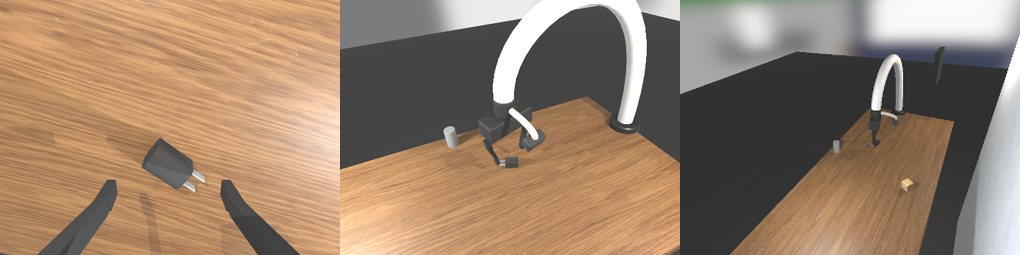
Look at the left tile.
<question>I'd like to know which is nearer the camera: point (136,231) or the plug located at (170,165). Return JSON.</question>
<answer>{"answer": "plug located at (170,165)"}</answer>
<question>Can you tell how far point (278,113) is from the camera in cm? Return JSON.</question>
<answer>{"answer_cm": 14.7}</answer>
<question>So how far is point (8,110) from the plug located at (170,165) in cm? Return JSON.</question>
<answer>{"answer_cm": 14.4}</answer>
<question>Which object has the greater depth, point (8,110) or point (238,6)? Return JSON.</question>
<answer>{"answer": "point (8,110)"}</answer>
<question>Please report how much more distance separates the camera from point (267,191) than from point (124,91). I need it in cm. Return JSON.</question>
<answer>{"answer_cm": 3.0}</answer>
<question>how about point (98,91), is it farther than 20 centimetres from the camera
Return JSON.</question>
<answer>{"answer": false}</answer>
